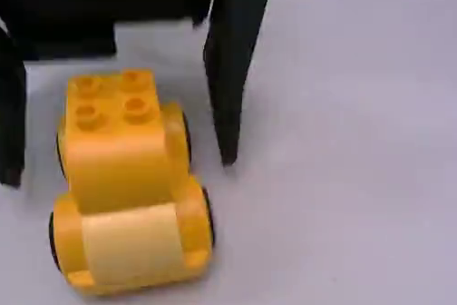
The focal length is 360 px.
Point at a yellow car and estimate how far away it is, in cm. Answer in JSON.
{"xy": [131, 227], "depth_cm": 11.9}
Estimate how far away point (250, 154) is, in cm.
19.2
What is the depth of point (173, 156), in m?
0.137
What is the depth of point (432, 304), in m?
0.141
